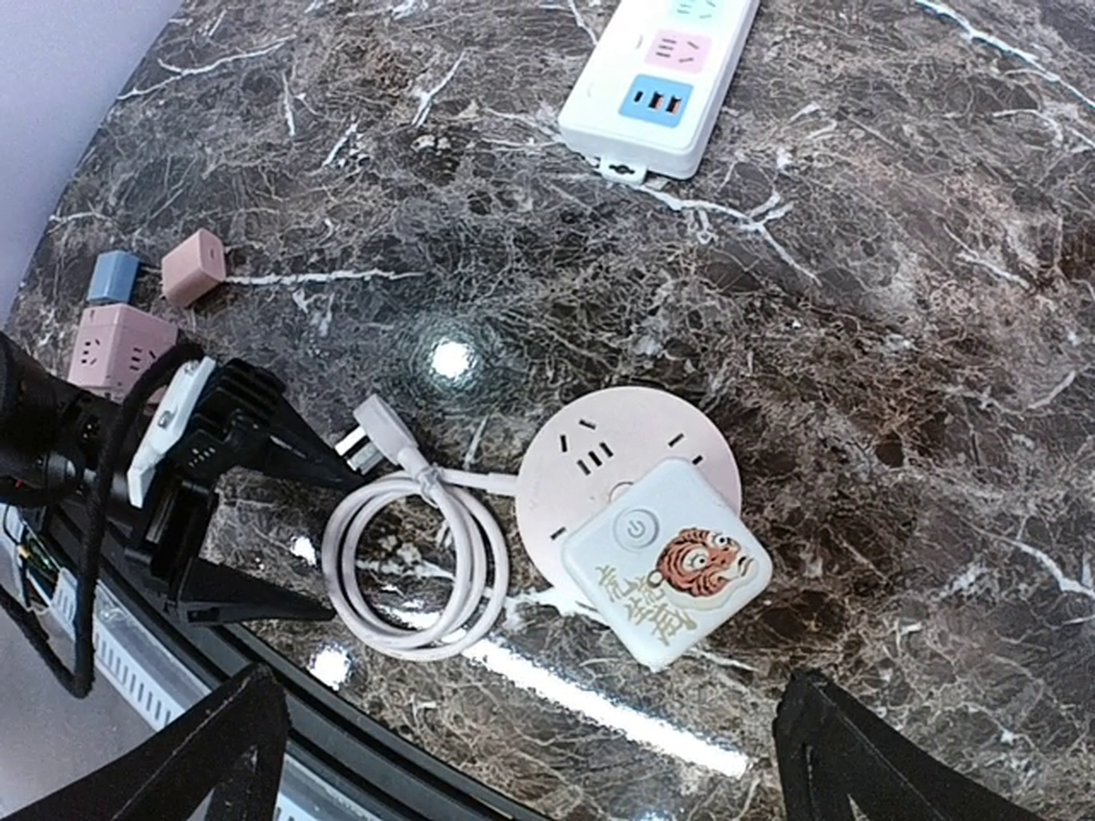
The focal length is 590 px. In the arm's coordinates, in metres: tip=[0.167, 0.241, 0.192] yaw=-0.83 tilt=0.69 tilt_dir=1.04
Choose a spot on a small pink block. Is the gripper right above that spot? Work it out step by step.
Small pink block: pixel (195, 264)
Spot straight below the gripper: (626, 599)
Gap right in the image ≈ -0.280 m
Gap up in the image ≈ 0.207 m
Image right, in the arm's axes = (cos(yaw), sin(yaw)) = (cos(-0.83), sin(-0.83)) = (0.675, -0.738)
Image up, in the arm's axes = (-sin(yaw), cos(yaw)) = (0.738, 0.675)
Move = gap right * image right + gap up * image up = -0.280 * (0.675, -0.738) + 0.207 * (0.738, 0.675) = (-0.036, 0.346) m
New position = tip + move = (0.167, 0.241) + (-0.036, 0.346) = (0.131, 0.587) m
Length of the move = sqrt((-0.036)^2 + 0.346^2) = 0.348 m
Lined up (within 0.02 m)? 0.348 >= 0.02, so no
